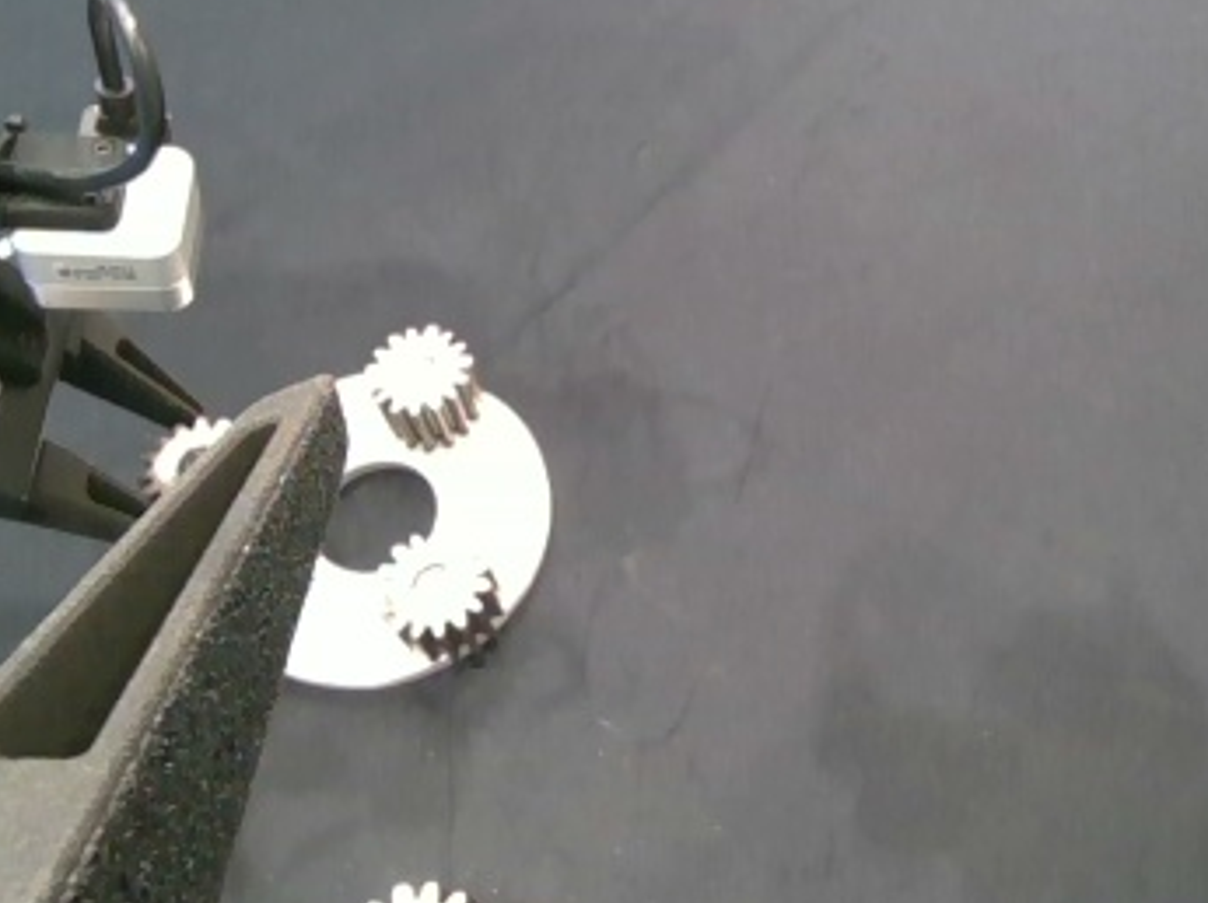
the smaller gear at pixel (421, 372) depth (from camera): 17in
